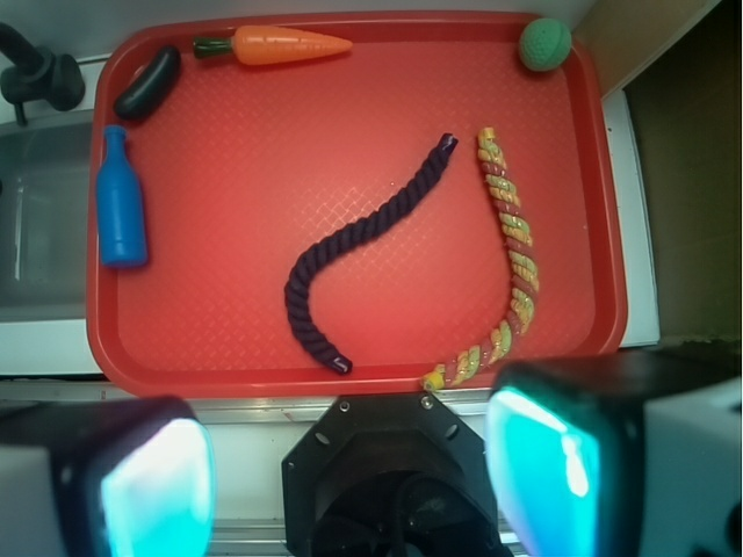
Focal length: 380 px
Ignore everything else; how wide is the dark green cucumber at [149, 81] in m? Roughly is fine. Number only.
0.03
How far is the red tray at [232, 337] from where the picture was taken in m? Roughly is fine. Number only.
0.29
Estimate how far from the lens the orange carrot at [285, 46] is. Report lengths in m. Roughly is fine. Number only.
0.30
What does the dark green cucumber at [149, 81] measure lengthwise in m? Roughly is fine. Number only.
0.07
